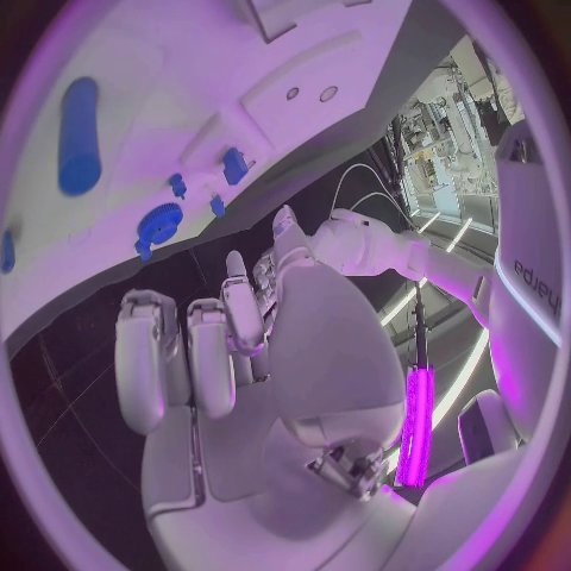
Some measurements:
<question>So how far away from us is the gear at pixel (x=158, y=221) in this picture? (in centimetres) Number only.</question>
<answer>14.9</answer>
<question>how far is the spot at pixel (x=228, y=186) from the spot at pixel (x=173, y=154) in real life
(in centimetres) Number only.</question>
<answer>13.7</answer>
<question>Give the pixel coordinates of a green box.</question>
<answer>not visible</answer>
